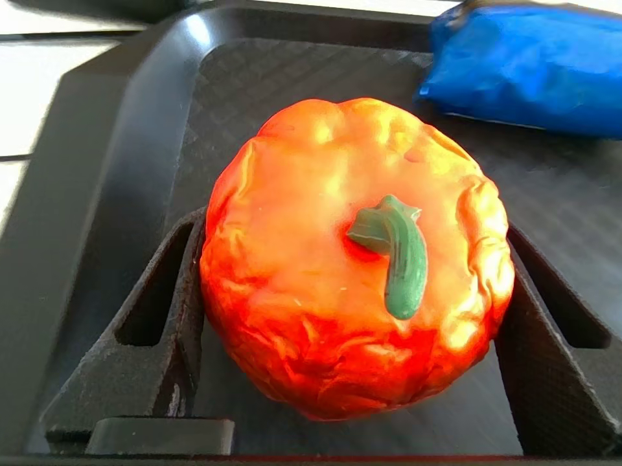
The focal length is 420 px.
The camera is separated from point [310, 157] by 9 centimeters.
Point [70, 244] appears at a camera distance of 13 centimeters.
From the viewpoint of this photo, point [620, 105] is 16 centimeters away.
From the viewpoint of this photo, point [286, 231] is 8 centimeters away.
